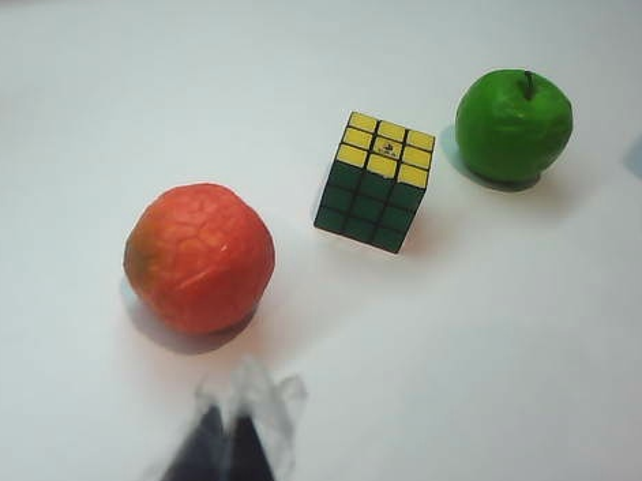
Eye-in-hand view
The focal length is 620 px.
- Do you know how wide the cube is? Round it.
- Around 0.06 meters
